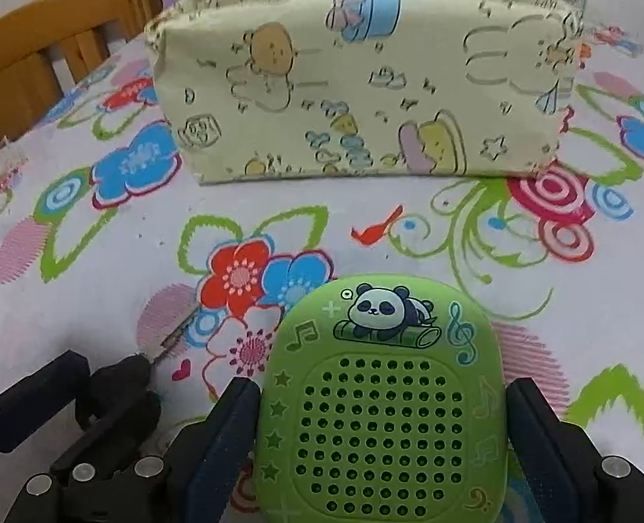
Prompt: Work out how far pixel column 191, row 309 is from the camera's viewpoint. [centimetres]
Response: 17.3 cm.

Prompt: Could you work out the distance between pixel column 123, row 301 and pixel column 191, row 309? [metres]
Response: 0.040 m.

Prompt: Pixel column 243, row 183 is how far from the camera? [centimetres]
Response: 22.2 cm.

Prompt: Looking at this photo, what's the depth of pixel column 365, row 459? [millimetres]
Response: 102 mm.

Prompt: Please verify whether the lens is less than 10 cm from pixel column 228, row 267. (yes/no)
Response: No.

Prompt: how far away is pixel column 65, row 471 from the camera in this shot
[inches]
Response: 3.4 in.

